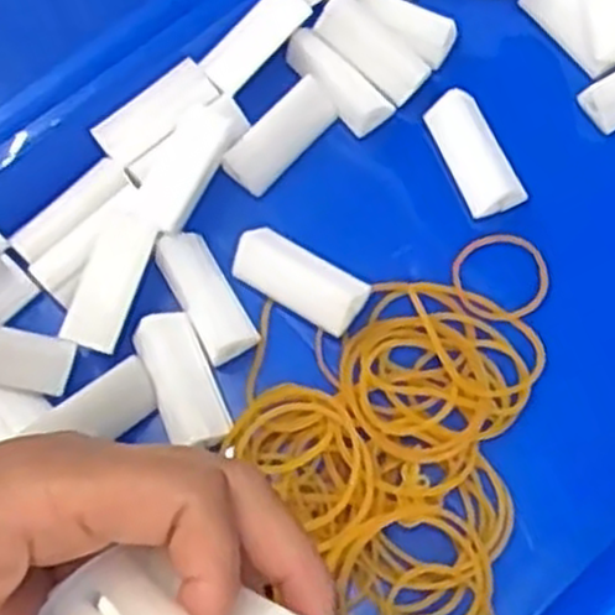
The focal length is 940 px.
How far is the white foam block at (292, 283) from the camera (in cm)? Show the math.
Opposite edges: (236, 246), (359, 314)
Physical span: about 4.8 cm
Span in the image = sqrt((359 - 236)^2 + (314 - 246)^2) = 141 px
Depth = focal length * physical span / span in the image = 940 * 4.8 / 141 = 32.0 cm
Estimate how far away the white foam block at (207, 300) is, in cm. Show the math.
Opposite edges: (169, 234), (240, 357)
Physical span: about 4.8 cm
Span in the image = sqrt((240 - 169)^2 + (357 - 234)^2) = 142 px
Depth = focal length * physical span / span in the image = 940 * 4.8 / 142 = 31.8 cm
